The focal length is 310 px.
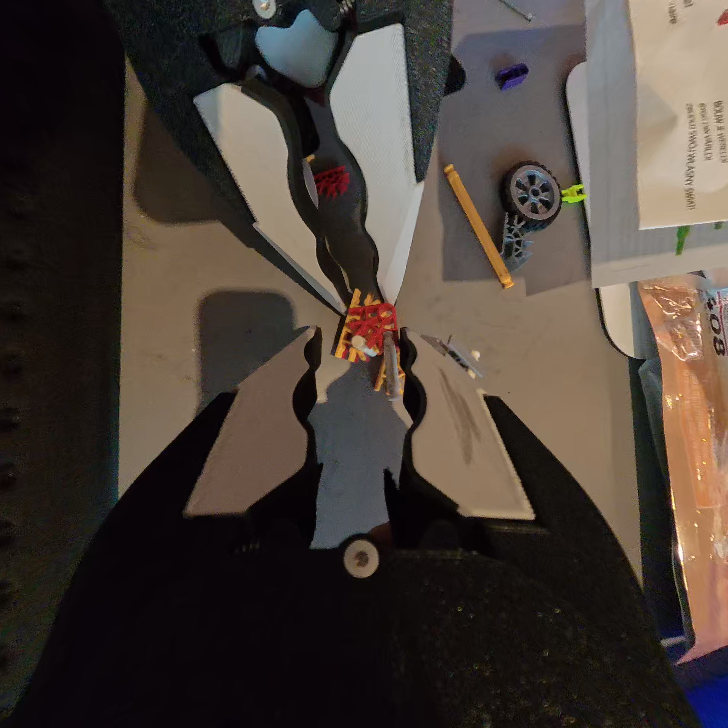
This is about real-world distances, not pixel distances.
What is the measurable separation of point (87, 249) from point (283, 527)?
157 millimetres

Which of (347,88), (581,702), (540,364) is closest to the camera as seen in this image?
(581,702)

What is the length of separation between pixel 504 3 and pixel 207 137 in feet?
0.883

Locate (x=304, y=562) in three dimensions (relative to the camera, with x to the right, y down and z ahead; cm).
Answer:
(-1.0, 3.3, 5.1)

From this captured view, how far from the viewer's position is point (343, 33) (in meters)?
0.097

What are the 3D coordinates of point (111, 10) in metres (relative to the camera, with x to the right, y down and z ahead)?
(-0.069, -0.097, 0.084)

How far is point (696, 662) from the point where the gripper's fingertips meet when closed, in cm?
31.1

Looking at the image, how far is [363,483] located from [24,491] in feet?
0.466

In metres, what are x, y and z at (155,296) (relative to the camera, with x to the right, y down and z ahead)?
(-0.106, -0.034, 0.155)

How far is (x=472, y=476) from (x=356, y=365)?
11.2 centimetres

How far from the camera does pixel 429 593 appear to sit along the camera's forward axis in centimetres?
4.7

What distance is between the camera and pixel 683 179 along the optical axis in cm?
8.6

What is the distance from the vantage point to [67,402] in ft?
0.418

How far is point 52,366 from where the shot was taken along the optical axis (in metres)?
0.126

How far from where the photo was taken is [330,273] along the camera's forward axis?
0.147 meters

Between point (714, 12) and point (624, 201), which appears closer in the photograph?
point (714, 12)

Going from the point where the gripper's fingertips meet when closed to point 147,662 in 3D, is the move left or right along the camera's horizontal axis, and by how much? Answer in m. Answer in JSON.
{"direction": "left", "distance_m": 0.029}

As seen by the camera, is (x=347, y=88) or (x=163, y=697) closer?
(x=163, y=697)

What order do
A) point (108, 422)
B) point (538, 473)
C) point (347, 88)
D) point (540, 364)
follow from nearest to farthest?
point (538, 473), point (347, 88), point (108, 422), point (540, 364)

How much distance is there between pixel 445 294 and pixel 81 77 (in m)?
0.207

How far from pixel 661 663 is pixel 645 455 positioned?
8.91 inches

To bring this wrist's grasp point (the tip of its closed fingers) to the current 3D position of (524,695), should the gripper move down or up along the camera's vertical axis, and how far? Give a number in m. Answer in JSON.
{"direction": "down", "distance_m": 0.056}

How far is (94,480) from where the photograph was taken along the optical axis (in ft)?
0.430

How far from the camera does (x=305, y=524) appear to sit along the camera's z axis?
6.12 inches

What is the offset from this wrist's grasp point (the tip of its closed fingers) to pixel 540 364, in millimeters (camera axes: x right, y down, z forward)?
(115, 15, 48)

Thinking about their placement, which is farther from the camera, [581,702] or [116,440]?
[116,440]

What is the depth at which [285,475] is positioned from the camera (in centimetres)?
6.9
